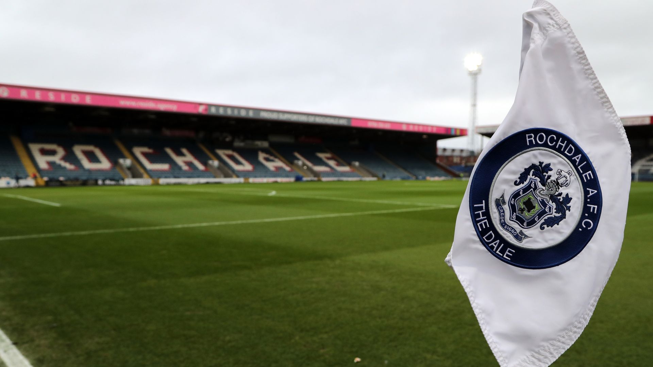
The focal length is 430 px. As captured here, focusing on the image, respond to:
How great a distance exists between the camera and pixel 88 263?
18.9 ft

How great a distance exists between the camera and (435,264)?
5645mm

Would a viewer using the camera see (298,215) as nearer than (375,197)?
Yes

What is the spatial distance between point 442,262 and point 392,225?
363cm

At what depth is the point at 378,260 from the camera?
590cm

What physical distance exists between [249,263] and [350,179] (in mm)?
36295

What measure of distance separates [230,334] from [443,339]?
1597mm

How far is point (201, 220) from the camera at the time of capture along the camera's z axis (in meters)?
10.5

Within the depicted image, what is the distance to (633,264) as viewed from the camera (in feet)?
18.6

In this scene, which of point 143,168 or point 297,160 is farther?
point 297,160

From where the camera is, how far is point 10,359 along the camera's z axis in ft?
9.56

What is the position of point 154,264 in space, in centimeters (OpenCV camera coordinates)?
(-225, 107, 566)

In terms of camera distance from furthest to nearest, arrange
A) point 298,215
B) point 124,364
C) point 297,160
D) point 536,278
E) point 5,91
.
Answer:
point 297,160 → point 5,91 → point 298,215 → point 124,364 → point 536,278

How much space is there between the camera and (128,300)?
13.7 ft

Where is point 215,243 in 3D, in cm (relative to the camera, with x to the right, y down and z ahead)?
(-187, 102, 726)

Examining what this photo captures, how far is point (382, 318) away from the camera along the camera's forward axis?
3.65 meters

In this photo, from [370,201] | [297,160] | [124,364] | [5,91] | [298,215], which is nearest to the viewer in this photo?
[124,364]

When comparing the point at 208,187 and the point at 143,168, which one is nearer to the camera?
the point at 208,187

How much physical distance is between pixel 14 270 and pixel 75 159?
3081 cm

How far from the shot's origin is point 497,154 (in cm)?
147

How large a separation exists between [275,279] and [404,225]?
202 inches

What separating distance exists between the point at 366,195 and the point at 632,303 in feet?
50.2

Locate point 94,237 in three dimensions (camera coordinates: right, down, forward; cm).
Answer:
(-421, 98, 782)
